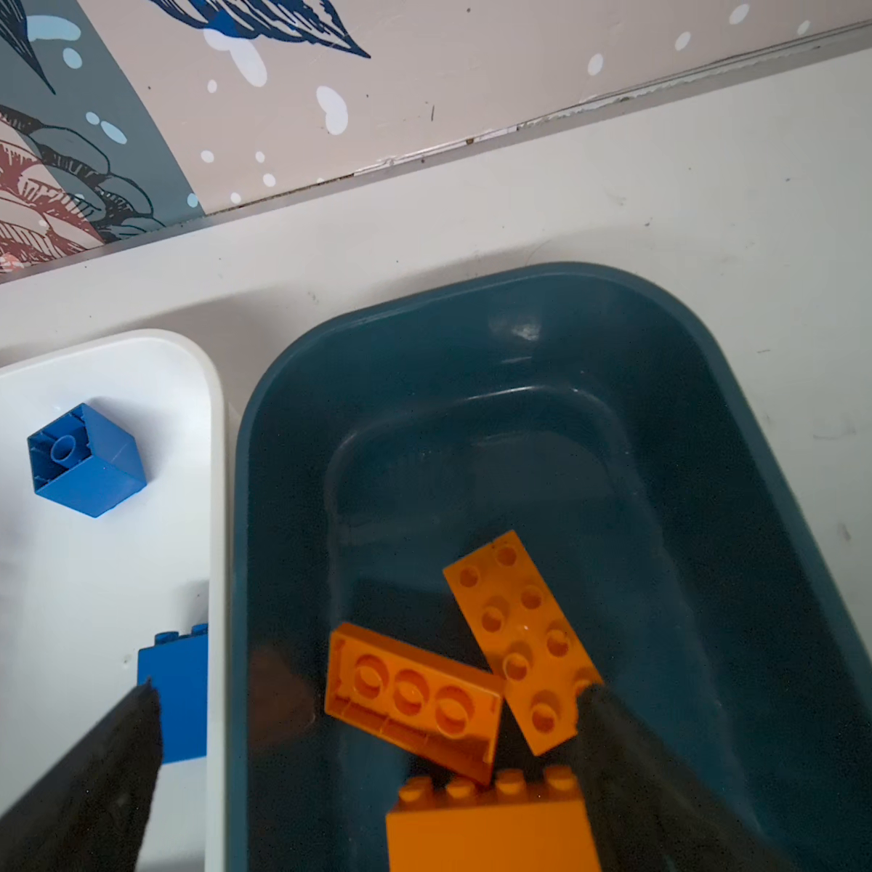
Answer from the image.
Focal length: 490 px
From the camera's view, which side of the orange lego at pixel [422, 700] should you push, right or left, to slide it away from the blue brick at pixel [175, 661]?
Left.
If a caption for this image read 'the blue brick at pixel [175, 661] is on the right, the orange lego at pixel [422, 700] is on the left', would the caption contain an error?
Yes.
